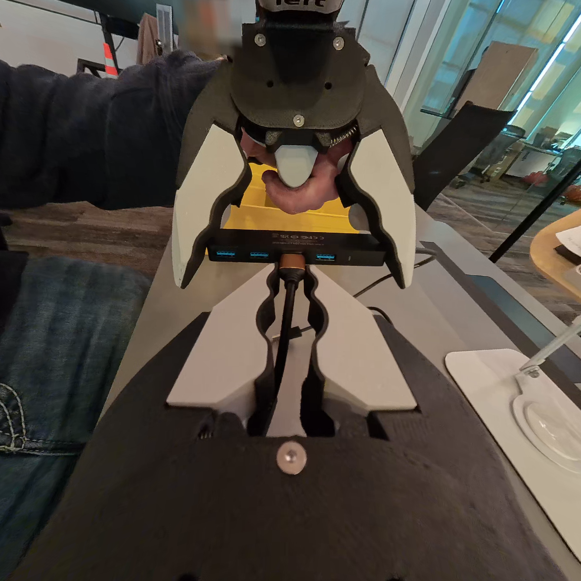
<question>What distance separates point (471,182) from the camera?
a. 1630.9 cm
b. 697.0 cm
c. 1066.2 cm
d. 455.7 cm</question>
<answer>d. 455.7 cm</answer>
<question>Which one's nearer, point (191,514) or point (247,191)?
a. point (191,514)
b. point (247,191)</question>
<answer>a. point (191,514)</answer>
<question>What's nearer the camera in this picture, point (433,64) or point (1,174)?
a. point (433,64)
b. point (1,174)</question>
<answer>b. point (1,174)</answer>
<question>Is point (550,230) less than 21 cm out from the lens?
a. No
b. Yes</question>
<answer>a. No</answer>
<question>At what distance from the camera does point (545,314) appear?
a. 50.0 cm
b. 34.4 cm
c. 16.3 cm
d. 23.7 cm</question>
<answer>a. 50.0 cm</answer>
<question>Between point (471,182) and point (550,230), how far is it?
a. 327.7 cm
b. 191.1 cm
c. 561.9 cm</question>
<answer>c. 561.9 cm</answer>
<question>How far apart are point (247,191) and point (545,314) in real space, point to point?
a. 35.9 cm
b. 66.7 cm
c. 124.0 cm
d. 230.3 cm</question>
<answer>b. 66.7 cm</answer>
<question>Report the point-to-point distance between point (433,64) and point (1,174).
a. 900.7 cm
b. 575.4 cm</question>
<answer>b. 575.4 cm</answer>
